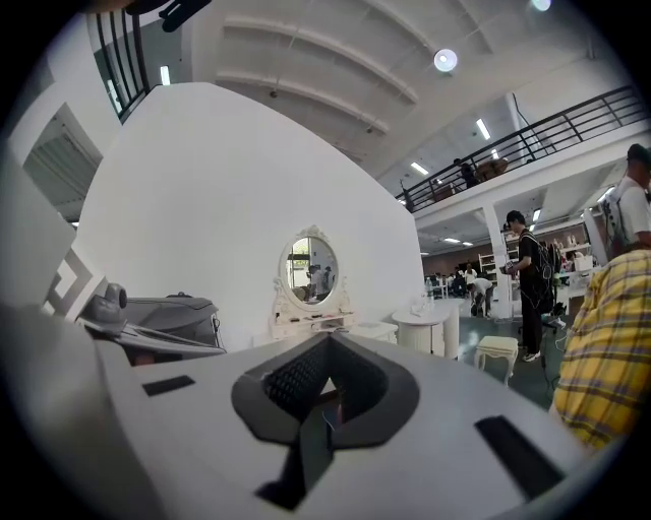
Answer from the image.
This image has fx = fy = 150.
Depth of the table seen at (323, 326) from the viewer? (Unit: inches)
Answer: 45.5 inches
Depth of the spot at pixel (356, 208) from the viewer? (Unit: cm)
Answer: 158.1 centimetres
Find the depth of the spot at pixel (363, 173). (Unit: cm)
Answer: 178.0 centimetres
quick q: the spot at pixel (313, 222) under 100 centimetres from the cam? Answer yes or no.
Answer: no
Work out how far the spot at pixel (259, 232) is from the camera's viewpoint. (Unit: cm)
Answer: 107.3 centimetres
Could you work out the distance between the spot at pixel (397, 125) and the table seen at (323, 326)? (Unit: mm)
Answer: 5767 millimetres
